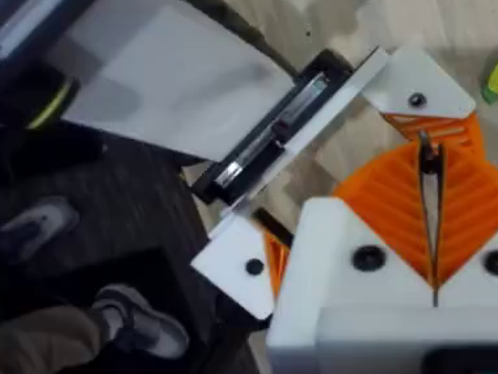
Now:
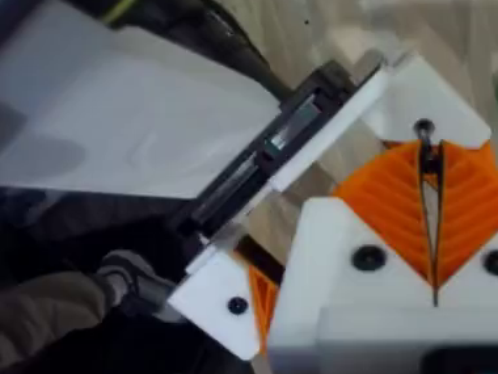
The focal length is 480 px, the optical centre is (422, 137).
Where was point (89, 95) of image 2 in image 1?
[151, 51]
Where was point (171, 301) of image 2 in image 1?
[193, 264]
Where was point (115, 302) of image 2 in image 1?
[111, 337]
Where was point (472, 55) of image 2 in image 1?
[459, 60]
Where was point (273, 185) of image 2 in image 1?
[289, 150]
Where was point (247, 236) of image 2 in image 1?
[261, 208]
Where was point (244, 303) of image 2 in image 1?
[260, 265]
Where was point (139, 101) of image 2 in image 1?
[186, 62]
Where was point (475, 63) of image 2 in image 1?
[461, 67]
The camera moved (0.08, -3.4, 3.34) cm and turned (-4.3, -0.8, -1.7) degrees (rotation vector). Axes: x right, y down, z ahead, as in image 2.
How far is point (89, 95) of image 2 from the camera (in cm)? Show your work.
In image 1: (151, 51)
Lens distortion: small
With the camera's turn undone = (151, 51) rotated by (4.3, 0.8, 1.7) degrees = (158, 6)
Disparity in y = 6 - 95 = -89 px
Pixels from centre = 6 - 137 = -131 px
Depth = (focal length * move down - pixels from centre * move ahead) / disparity = (480 * (-3.4) - (-131) * 3.34) / (-89) = (-1632 - (-437.54)) / (-89) = -1194.46 / (-89) = 13.4 cm
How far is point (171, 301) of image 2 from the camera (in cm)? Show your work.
In image 1: (193, 264)
Lens distortion: small
With the camera's turn undone = (193, 264) rotated by (4.3, 0.8, 1.7) degrees = (202, 219)
Disparity in y = 219 - 301 = -82 px
Pixels from centre = 219 - 137 = 82 px
Depth = (focal length * move down - pixels from centre * move ahead) / disparity = (480 * (-3.4) - 82 * 3.34) / (-82) = (-1632 - 273.88) / (-82) = -1905.88 / (-82) = 23.2 cm
